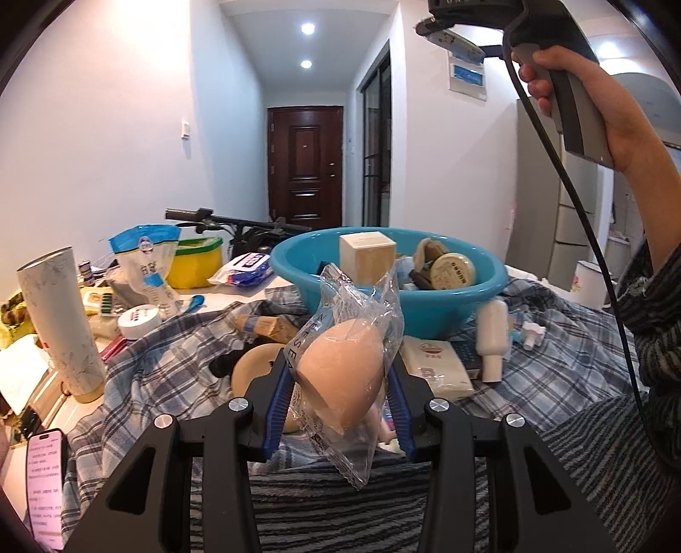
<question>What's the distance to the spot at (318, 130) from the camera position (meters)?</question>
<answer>Approx. 3.545 m.</answer>
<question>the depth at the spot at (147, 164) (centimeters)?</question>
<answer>Approx. 74.5 cm.</answer>
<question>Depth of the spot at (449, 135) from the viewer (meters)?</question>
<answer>Approx. 1.387 m.</answer>
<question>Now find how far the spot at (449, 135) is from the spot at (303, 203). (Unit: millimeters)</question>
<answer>Approx. 2924 mm.</answer>
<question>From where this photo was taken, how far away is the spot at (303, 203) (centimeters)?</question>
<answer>Approx. 398.9 cm.</answer>
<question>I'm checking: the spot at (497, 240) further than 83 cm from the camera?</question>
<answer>Yes.</answer>
